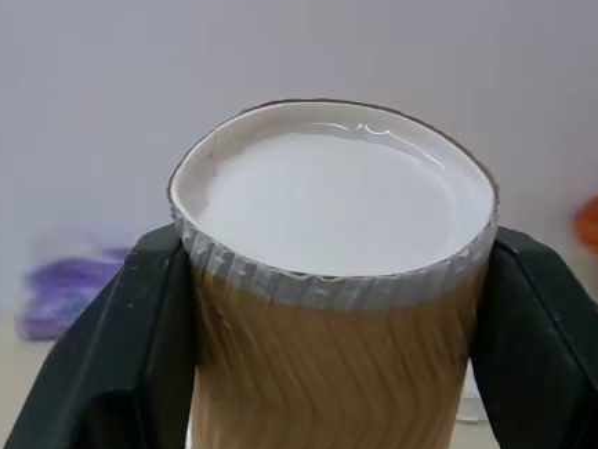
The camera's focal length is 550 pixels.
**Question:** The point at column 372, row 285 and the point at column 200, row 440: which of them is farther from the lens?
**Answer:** The point at column 200, row 440 is further.

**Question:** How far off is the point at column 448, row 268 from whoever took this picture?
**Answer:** Depth: 2.9 inches.

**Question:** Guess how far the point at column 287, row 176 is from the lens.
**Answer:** About 3.8 inches from the camera.

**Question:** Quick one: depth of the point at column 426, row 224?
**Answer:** Looks like 3.2 inches.

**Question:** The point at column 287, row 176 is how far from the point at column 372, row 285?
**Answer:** My estimate is 1.3 inches.

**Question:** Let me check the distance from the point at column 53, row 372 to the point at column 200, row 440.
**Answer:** I'd say 1.5 inches.

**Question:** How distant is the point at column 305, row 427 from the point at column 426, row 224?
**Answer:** About 1.4 inches apart.

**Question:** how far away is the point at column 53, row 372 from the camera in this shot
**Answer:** About 2.5 inches.

